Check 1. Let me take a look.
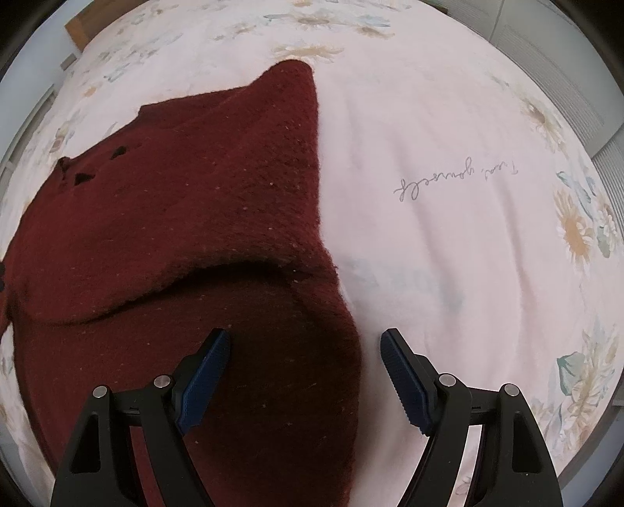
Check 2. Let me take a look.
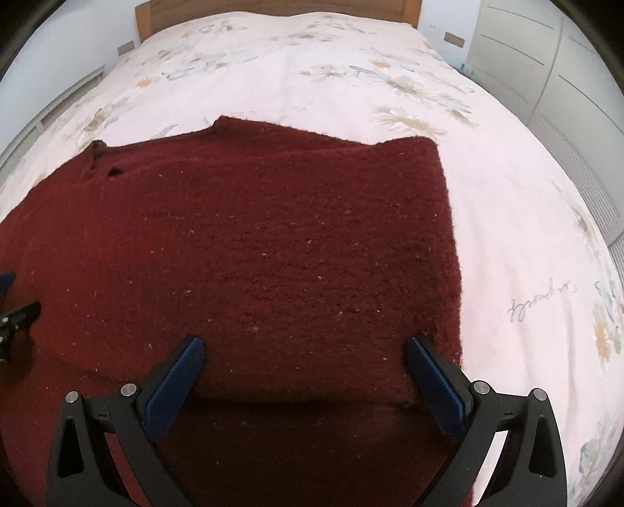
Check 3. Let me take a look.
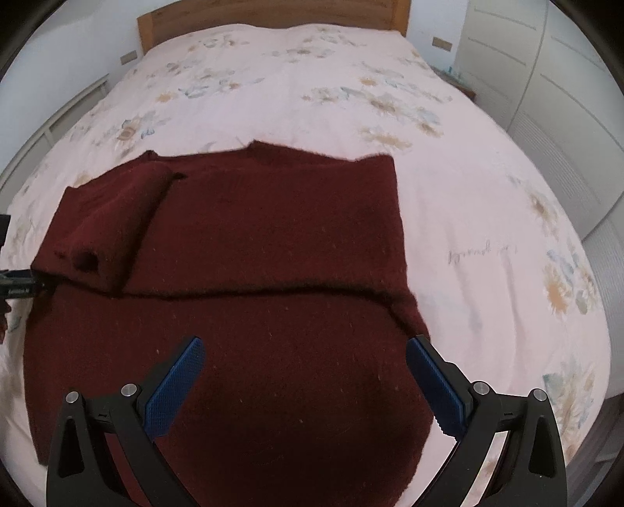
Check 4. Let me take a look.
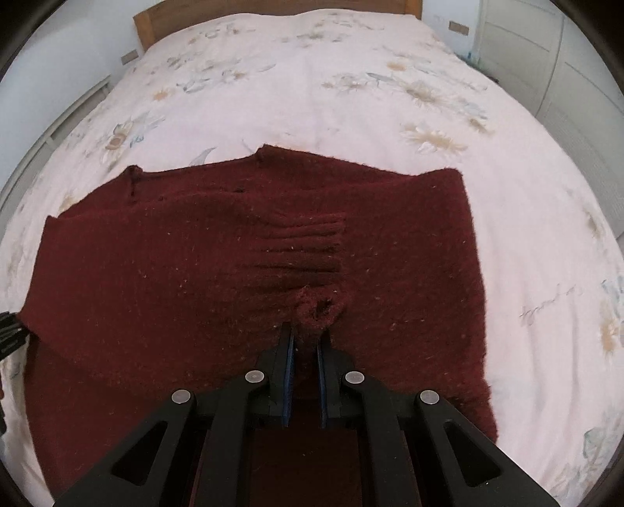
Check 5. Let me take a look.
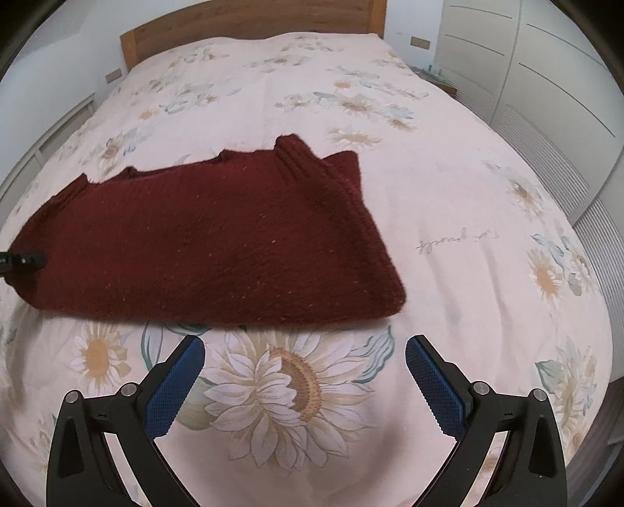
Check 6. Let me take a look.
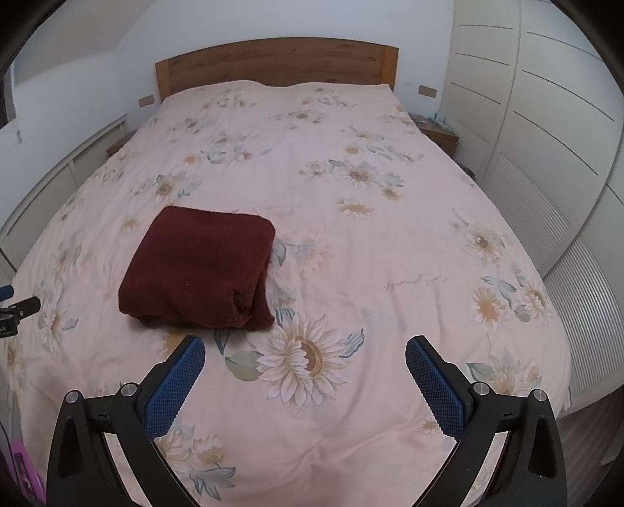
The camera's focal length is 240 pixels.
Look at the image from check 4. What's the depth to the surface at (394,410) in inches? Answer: 2.4
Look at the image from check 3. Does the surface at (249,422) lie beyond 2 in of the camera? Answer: yes
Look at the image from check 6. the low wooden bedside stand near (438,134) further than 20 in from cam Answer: yes
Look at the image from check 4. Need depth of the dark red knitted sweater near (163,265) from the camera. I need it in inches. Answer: 6.1
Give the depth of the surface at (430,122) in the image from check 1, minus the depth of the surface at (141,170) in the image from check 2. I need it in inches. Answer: 1.0
